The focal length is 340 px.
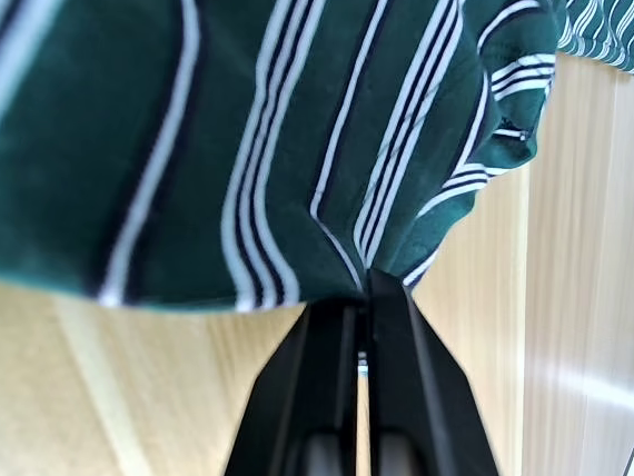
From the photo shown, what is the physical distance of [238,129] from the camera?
0.280 ft

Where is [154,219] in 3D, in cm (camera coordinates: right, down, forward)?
(-3.7, -0.4, 7.9)

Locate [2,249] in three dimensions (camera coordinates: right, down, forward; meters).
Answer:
(-0.060, 0.002, 0.067)

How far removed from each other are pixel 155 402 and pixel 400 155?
0.348 feet

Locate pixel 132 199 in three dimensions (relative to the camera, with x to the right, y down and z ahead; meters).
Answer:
(-0.040, -0.008, 0.076)

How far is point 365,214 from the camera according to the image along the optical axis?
112 mm

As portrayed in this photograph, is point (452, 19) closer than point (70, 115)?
No

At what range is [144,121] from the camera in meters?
0.074

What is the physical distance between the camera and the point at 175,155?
7.9 centimetres

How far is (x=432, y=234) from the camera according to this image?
0.131m

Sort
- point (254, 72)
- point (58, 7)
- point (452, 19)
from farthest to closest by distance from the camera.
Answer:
point (452, 19) > point (254, 72) > point (58, 7)

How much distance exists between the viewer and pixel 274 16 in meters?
0.086

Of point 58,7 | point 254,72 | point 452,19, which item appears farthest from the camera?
point 452,19

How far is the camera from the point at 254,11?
0.272ft

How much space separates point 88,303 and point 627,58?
0.348 metres

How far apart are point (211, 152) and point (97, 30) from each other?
0.030 meters

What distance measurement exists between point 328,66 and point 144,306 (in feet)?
0.264

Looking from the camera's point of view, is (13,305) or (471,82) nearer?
(13,305)

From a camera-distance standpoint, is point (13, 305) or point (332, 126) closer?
point (13, 305)

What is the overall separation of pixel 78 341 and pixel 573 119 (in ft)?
0.870

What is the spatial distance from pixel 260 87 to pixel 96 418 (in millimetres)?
92

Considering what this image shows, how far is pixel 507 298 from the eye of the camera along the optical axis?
202mm

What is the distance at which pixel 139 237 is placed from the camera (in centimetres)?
7.8
